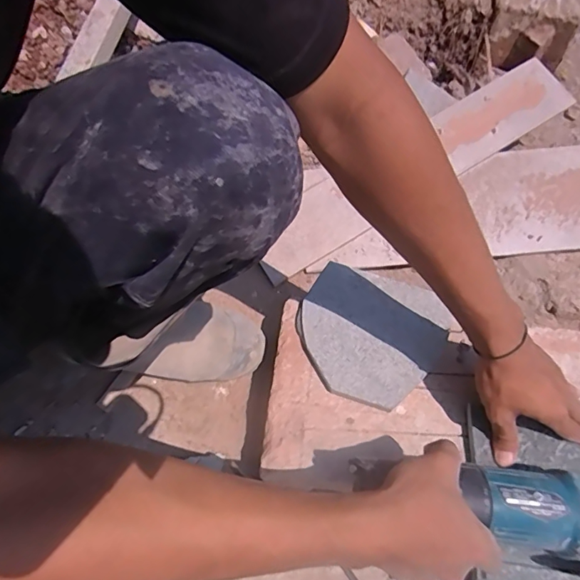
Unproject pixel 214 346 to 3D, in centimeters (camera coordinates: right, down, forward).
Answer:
(-9.3, 7.0, 55.6)

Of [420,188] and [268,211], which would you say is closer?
[268,211]

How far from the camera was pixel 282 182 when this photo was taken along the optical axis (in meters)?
0.236

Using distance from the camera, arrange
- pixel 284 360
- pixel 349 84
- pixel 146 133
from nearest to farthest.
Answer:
pixel 146 133, pixel 349 84, pixel 284 360

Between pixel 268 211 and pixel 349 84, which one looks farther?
pixel 349 84

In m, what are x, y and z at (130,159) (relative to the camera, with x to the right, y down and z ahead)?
(-0.069, -0.057, 0.197)

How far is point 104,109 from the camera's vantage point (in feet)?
0.672

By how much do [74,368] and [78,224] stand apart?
0.430 meters

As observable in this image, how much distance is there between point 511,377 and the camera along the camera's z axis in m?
0.392

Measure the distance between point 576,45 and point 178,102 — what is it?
3.482 ft

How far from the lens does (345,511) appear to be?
0.276 meters

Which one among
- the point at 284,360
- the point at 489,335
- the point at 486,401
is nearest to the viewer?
the point at 489,335

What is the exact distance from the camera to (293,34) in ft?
0.774

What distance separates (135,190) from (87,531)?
168 millimetres

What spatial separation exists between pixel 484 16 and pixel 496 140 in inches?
10.68

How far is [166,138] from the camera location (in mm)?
194

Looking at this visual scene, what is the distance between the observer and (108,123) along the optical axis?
20.2cm

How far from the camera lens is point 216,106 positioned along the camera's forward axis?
0.667ft

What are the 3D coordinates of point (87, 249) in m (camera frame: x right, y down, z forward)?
(-0.104, -0.021, 0.231)

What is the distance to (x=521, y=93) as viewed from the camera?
0.717 metres

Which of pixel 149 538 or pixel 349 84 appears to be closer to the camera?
pixel 149 538

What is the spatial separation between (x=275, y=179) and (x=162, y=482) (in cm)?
17.9

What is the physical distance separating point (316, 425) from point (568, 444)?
0.806ft
